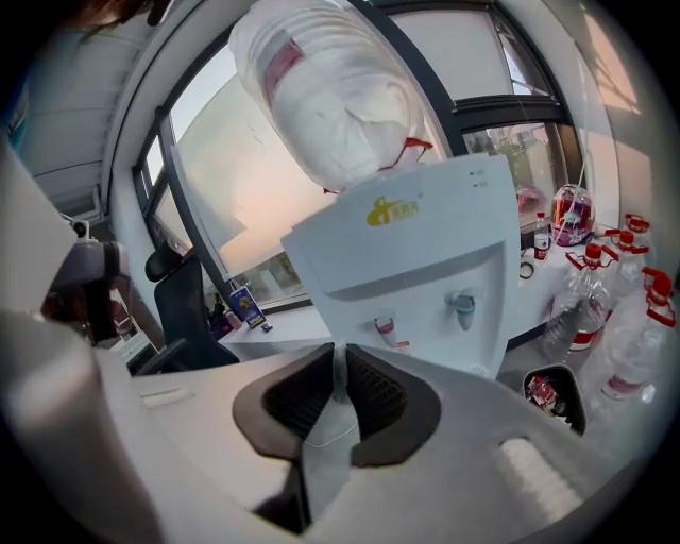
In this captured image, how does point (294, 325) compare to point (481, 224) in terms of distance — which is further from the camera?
point (294, 325)

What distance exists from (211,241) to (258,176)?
68.1cm

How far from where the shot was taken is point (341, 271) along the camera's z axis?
0.198 meters

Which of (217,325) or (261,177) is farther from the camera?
(217,325)

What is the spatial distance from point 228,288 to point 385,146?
4.547ft

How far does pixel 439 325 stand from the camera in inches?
8.46

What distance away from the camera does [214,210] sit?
0.936 metres

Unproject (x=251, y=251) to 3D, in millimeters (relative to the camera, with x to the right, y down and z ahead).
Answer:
(-607, -120, 1012)

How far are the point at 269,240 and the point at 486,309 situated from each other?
103.2 cm

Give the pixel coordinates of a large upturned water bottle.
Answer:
(325,96)

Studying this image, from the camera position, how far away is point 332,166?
0.684 feet

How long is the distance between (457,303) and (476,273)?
0.144 ft

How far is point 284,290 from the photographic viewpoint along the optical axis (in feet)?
4.095

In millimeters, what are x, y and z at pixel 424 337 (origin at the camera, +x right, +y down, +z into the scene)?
(137, 112, 233)

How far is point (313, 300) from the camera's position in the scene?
9.17 inches

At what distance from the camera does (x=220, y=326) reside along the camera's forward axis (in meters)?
1.167

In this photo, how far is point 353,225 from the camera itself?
0.558ft

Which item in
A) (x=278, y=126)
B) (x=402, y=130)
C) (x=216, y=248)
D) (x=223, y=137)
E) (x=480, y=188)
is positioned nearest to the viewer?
(x=480, y=188)
